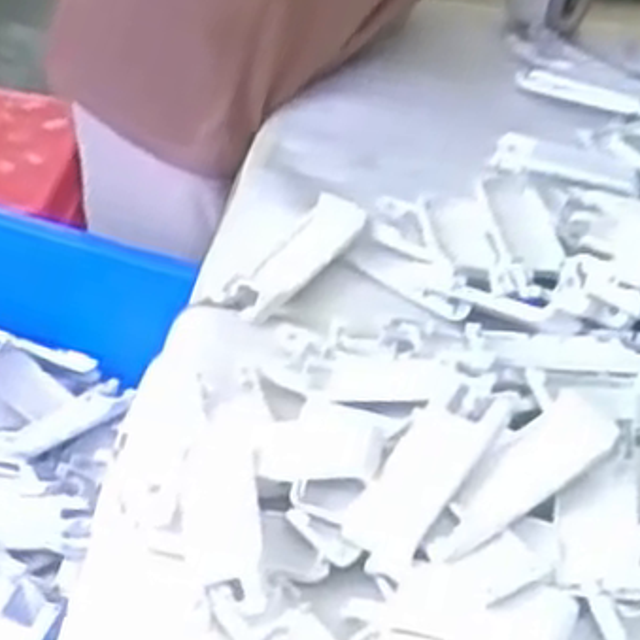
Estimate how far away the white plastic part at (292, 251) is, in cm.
83.8
